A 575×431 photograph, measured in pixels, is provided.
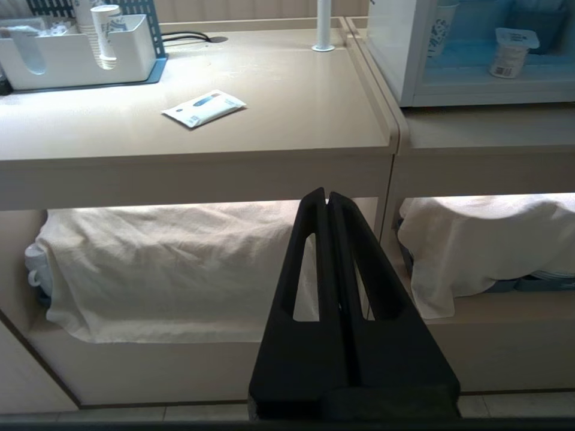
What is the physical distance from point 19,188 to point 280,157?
0.43 m

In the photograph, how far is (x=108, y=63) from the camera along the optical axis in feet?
2.61

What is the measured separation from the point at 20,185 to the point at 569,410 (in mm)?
1505

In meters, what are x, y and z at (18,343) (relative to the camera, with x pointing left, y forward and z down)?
(0.637, 0.910, 0.303)

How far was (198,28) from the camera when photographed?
1.11m

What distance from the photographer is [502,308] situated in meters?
0.94

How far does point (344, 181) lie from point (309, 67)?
0.36 metres

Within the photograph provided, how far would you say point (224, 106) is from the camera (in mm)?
704

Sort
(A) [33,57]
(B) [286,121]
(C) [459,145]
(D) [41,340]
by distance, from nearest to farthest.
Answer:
(C) [459,145] < (B) [286,121] < (A) [33,57] < (D) [41,340]

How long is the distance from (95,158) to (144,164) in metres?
0.07

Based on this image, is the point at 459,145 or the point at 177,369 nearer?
the point at 459,145

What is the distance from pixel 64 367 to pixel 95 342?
7.45 inches

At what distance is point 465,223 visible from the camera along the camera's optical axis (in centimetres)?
85.4

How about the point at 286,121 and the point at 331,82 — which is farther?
the point at 331,82

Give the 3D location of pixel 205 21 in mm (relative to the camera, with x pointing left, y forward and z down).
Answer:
(235, 1110, -557)

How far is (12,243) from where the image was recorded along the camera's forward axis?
0.88 m

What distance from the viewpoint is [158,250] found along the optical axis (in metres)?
0.91

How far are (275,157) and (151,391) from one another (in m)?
0.87

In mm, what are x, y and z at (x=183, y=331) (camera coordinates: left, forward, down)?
(250, 926, 278)

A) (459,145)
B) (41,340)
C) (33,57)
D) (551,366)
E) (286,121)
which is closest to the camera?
(459,145)

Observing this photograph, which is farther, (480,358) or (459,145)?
(480,358)

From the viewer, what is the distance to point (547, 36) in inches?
27.69

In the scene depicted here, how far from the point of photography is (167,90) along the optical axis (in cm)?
78.9
